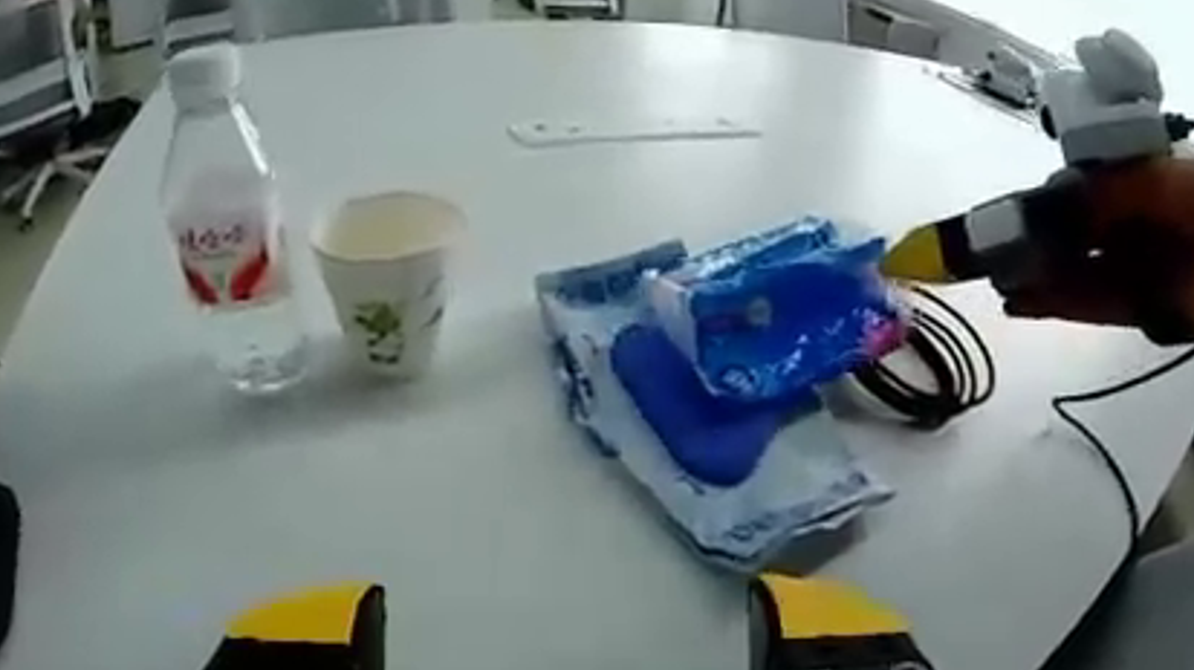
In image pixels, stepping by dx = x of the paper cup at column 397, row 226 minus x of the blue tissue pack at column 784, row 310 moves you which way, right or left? left
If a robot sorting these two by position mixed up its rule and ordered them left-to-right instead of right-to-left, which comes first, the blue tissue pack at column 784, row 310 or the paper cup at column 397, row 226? the paper cup
